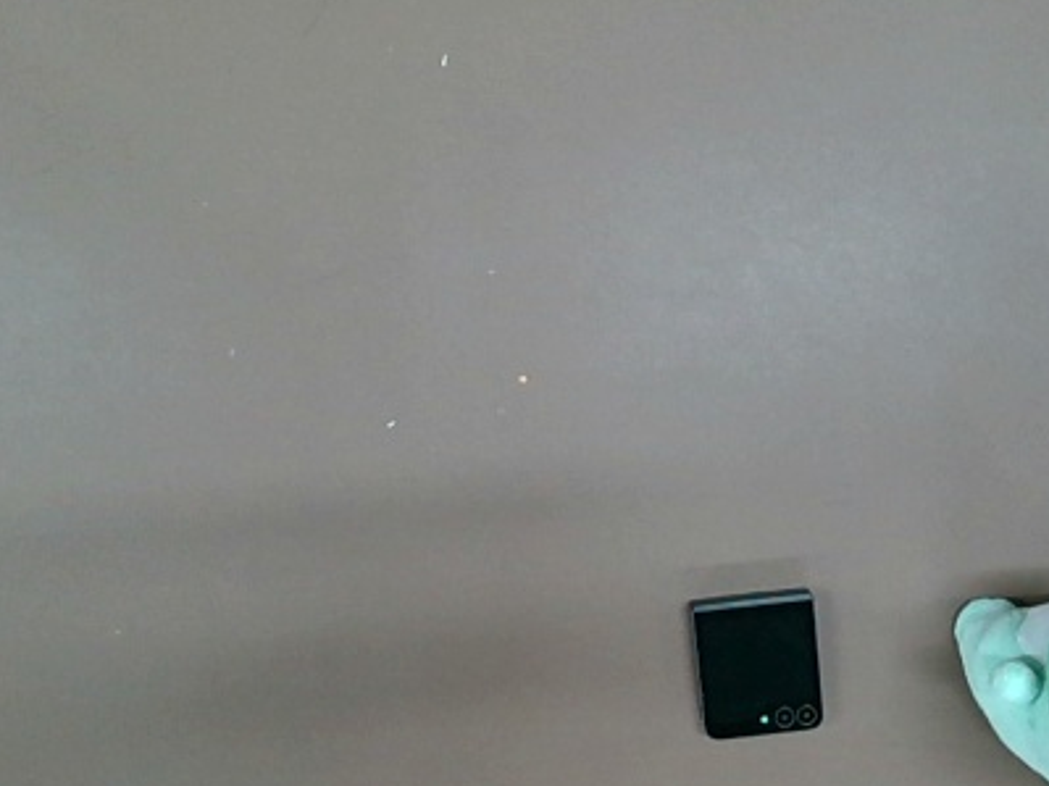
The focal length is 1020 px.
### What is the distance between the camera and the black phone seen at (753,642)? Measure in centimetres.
About 59.5 cm

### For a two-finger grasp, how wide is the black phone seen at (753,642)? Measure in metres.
About 0.069 m

